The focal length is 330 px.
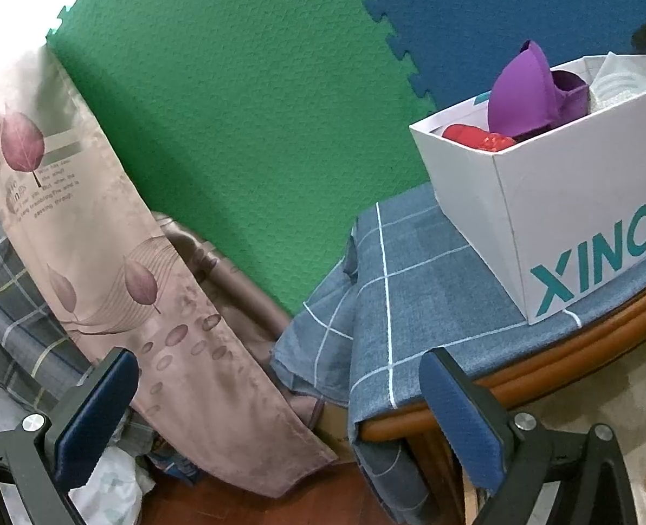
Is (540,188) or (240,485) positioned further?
(240,485)

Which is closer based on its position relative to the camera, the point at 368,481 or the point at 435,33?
the point at 368,481

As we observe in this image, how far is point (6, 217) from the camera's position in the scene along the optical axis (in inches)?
16.74

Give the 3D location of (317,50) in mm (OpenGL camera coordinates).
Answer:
(1, 357, -484)

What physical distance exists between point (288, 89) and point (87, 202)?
16.47 inches

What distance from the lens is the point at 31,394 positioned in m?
0.561

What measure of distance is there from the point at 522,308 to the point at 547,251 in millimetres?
45

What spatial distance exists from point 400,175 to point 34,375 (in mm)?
894

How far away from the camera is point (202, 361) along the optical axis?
0.567 meters

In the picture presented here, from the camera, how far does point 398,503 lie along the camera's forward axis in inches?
11.56

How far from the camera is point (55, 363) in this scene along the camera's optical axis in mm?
548

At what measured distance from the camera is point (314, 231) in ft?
2.130

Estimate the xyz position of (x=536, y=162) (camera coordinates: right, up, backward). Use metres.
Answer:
(0.113, 0.050, -0.141)

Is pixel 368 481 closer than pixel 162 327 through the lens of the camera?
Yes

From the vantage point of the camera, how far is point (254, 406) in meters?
0.573

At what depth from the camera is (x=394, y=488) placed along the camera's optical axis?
27.0cm

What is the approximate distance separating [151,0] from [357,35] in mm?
397

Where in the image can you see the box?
(606,211)
